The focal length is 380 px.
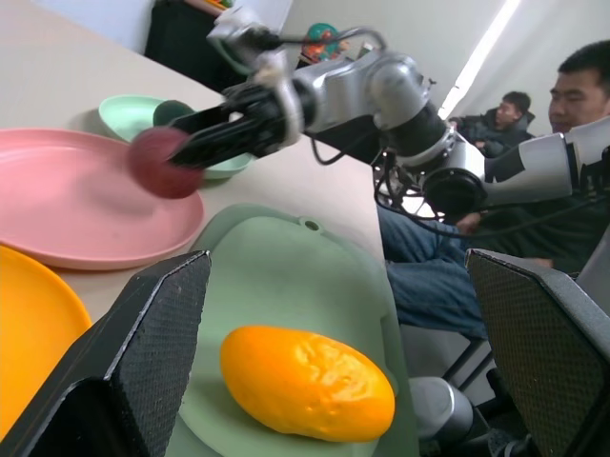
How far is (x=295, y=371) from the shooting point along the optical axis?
20.2 cm

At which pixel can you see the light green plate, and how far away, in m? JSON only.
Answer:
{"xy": [129, 113], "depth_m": 0.492}

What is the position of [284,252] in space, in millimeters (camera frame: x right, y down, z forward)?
(-21, 22, 376)

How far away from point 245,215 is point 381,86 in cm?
18.6

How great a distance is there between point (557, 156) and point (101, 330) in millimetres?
428

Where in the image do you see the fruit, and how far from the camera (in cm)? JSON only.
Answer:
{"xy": [164, 162], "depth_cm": 29.8}

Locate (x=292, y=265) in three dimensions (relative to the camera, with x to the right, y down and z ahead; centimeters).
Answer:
(-1.3, 3.4, 36.6)

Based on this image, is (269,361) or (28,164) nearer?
(269,361)

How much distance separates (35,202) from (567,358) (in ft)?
1.14

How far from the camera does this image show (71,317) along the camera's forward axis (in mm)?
209

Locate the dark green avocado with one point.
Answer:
[172,111]

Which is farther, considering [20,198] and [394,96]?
[394,96]

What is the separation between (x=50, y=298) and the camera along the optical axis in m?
0.21

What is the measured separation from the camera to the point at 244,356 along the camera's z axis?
20.3 centimetres

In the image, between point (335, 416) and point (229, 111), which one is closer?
point (335, 416)

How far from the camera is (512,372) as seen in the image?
0.08 metres

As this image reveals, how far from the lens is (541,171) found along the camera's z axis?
1.234 feet

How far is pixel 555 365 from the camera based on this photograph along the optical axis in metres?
0.07

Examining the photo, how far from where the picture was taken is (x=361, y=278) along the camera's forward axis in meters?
0.41

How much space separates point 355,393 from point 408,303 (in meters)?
0.77
